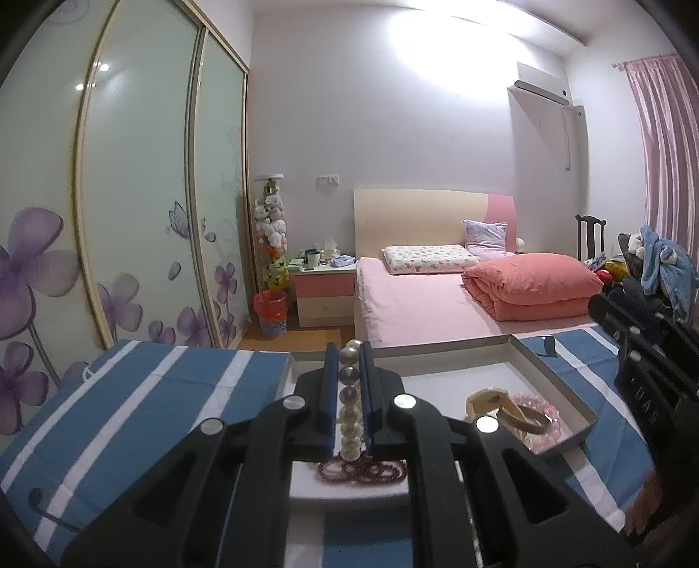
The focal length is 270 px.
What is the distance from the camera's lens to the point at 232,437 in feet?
0.200

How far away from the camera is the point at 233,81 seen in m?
1.470

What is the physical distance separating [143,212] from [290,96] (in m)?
1.619

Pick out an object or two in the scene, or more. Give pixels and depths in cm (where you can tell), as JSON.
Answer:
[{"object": "pink bed", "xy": [437, 297], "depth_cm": 135.5}, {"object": "dark red bead bracelet", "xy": [363, 470]}, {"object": "shallow grey tray", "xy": [563, 384], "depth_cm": 22.1}, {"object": "nightstand", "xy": [323, 292], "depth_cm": 191.6}, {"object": "white pearl bracelet", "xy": [349, 406]}]

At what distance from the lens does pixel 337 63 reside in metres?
1.705

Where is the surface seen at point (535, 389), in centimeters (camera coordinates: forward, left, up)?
(26.4, -23.9, -13.3)

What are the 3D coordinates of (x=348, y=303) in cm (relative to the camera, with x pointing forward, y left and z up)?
(193.2, 0.7, -13.1)

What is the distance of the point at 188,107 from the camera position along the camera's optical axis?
1031mm

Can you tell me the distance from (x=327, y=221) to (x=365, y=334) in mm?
1178

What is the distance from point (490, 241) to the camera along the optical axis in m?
1.955

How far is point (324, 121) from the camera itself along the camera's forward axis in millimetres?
1873

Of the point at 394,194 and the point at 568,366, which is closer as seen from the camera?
the point at 568,366

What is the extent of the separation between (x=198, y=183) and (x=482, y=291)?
1.640 meters

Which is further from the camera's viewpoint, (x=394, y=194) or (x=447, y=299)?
(x=394, y=194)

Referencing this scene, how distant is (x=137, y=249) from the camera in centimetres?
83.3

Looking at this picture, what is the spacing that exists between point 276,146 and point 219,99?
0.669 m

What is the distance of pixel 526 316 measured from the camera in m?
1.029

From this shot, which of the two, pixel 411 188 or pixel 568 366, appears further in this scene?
pixel 411 188
